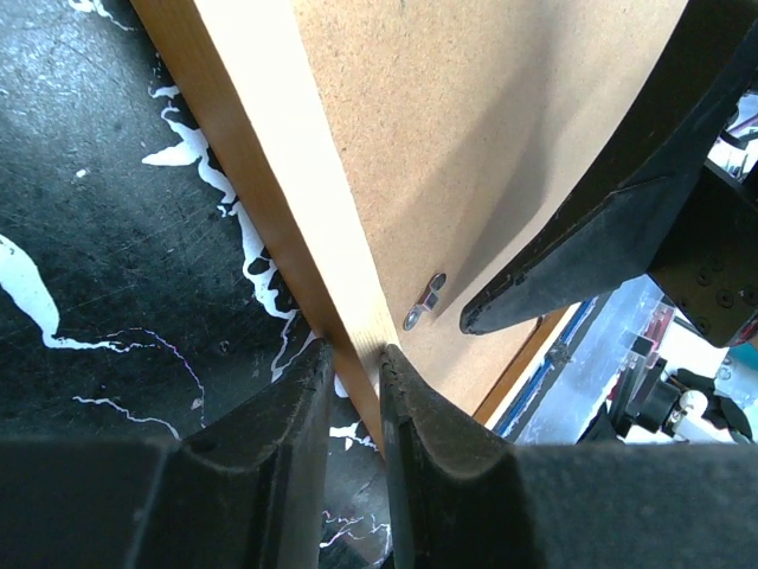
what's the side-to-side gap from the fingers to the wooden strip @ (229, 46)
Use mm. To be in line with the wooden strip @ (229, 46), the fingertips should slide 17 millimeters left.
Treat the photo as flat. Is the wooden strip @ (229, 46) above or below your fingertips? In the photo, the wooden strip @ (229, 46) is above the fingertips.
